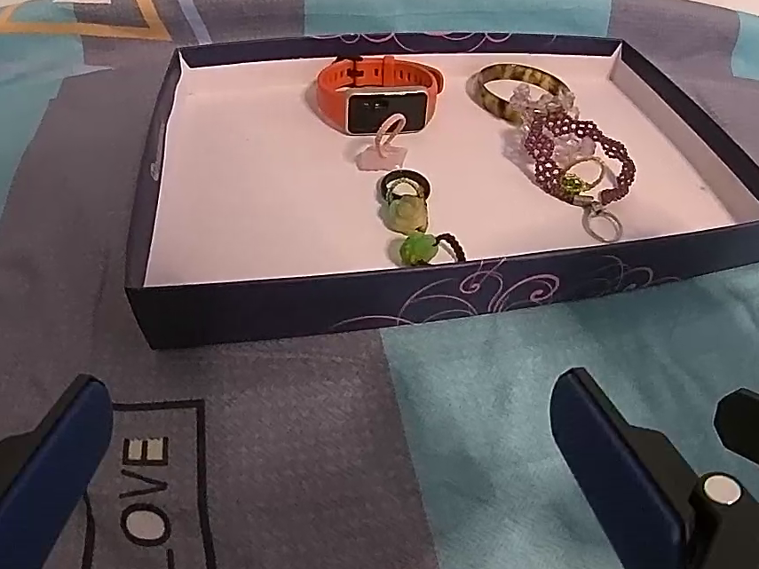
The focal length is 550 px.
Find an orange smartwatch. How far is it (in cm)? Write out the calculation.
Location: (357, 92)
Endpoints: (316, 97), (439, 92)
Size in the image = sqrt((439 - 316)^2 + (97 - 92)^2) = 123 px
Real size: about 6.4 cm
Depth = focal length * real size / size in the image = 550 * 6.4 / 123 = 28.6 cm
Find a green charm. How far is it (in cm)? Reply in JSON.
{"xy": [415, 248], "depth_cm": 20.6}
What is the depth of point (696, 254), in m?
0.193
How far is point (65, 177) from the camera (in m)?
0.254
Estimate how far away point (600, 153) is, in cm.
27.5
